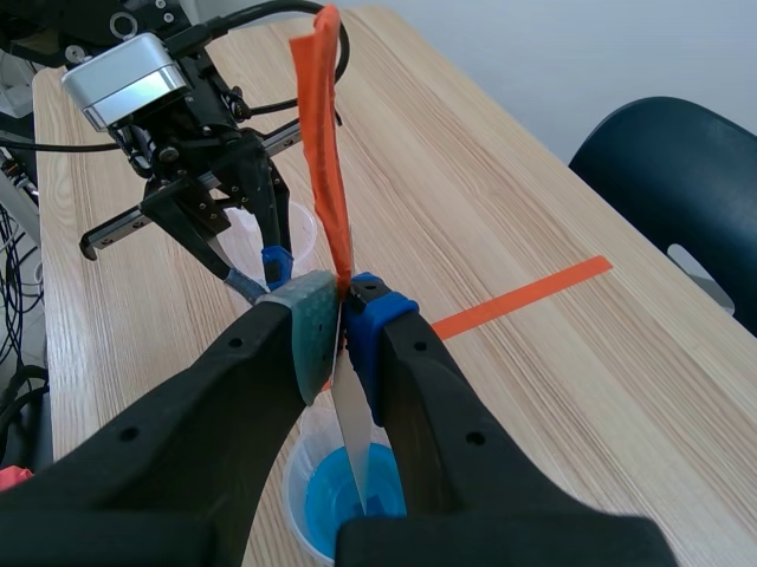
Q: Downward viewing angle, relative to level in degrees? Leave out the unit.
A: 54
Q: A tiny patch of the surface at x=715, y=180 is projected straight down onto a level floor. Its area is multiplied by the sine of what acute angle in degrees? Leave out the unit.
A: 40
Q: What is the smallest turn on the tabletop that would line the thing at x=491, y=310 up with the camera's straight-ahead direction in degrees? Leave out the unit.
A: 66
